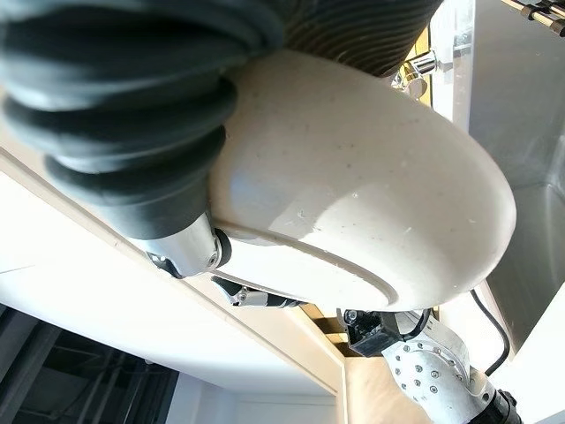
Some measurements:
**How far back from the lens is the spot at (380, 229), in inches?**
approximately 3.4 inches

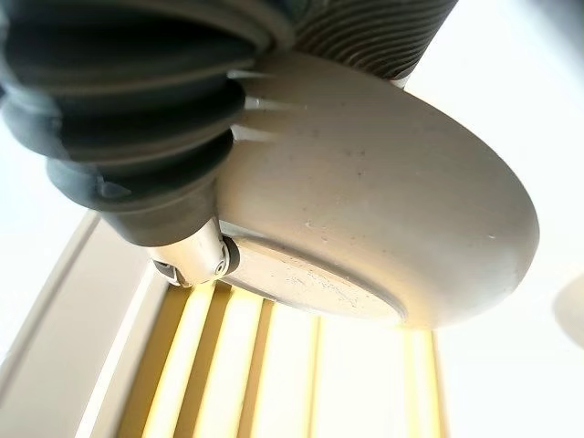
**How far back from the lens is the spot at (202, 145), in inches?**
approximately 2.9 inches

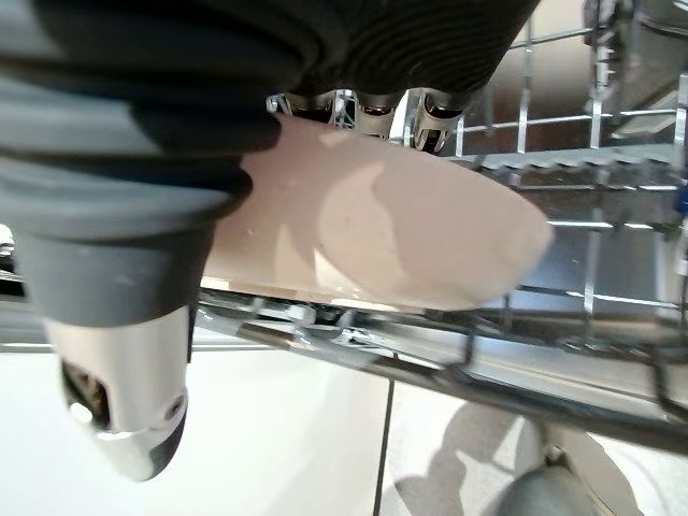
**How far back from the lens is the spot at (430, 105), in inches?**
approximately 4.3 inches

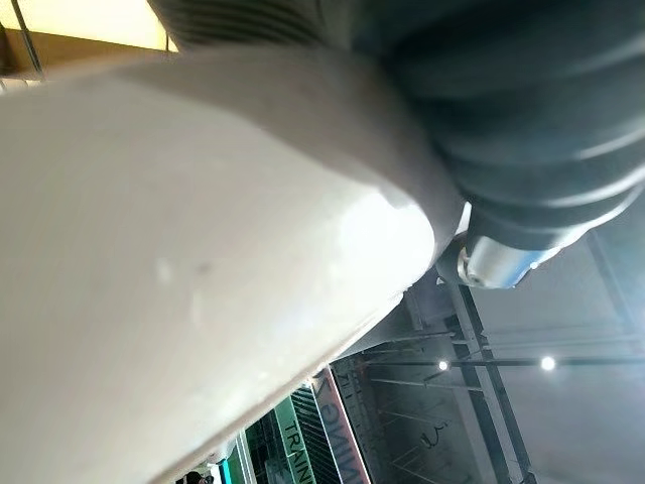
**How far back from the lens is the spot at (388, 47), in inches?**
approximately 2.4 inches

